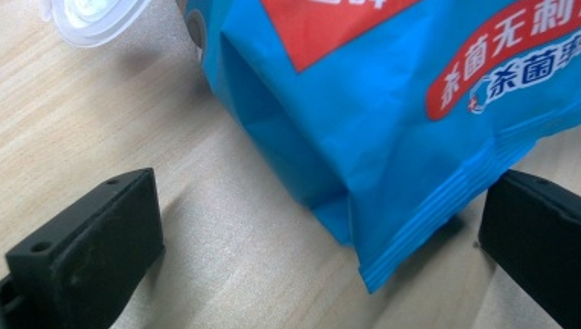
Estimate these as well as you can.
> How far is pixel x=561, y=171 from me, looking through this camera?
13.1 centimeters.
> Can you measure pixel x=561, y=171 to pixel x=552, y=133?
3.4 centimeters.
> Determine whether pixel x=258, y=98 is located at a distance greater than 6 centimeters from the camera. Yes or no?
Yes.
